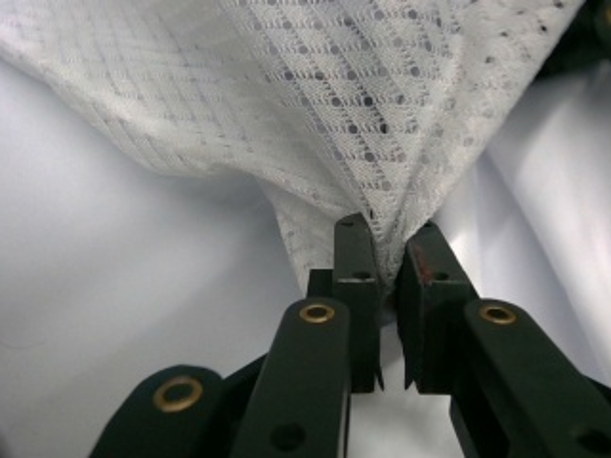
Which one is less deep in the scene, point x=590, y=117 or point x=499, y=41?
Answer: Point x=499, y=41
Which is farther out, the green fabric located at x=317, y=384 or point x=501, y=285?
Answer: Not in view
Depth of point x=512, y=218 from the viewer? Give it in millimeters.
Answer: Approx. 177mm
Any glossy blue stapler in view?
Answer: No
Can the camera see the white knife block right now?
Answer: No
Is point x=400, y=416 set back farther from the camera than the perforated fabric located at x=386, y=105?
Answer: Yes
